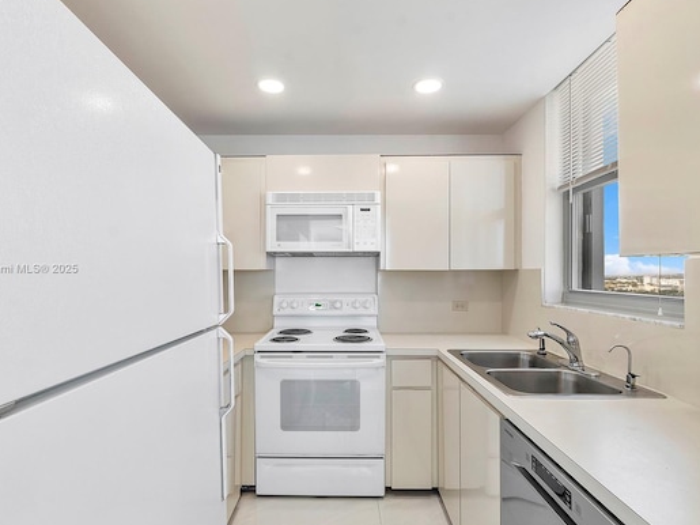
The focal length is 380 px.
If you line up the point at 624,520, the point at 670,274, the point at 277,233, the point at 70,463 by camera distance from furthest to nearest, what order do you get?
the point at 277,233
the point at 670,274
the point at 624,520
the point at 70,463

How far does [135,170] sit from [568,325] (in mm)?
2082

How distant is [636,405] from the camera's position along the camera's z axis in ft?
4.33

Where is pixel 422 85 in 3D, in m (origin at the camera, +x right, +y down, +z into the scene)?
(0.39, -0.97, 2.12)

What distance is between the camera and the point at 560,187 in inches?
89.1

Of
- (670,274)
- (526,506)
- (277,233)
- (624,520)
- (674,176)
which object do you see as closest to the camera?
(624,520)

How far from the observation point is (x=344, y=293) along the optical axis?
2899mm

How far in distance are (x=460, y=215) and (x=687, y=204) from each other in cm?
169

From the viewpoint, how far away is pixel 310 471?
87.5 inches

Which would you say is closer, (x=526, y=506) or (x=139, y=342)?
(x=139, y=342)

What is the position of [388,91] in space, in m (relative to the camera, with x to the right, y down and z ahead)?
(0.21, -0.96, 2.19)

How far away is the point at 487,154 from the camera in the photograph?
9.20 feet

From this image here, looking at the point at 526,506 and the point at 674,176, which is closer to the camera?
the point at 674,176

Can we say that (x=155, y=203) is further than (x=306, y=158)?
No

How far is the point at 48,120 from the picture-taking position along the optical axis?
0.53 metres

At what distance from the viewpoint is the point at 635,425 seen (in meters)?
1.15

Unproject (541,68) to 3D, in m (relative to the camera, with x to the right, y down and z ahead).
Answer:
(0.97, -0.98, 1.99)

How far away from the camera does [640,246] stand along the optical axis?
1.07 meters

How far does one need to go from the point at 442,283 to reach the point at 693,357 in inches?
65.4

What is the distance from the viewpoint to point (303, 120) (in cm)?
259

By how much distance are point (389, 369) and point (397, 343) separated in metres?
0.20

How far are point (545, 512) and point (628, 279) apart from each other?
1217mm

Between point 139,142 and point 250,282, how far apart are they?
7.16ft
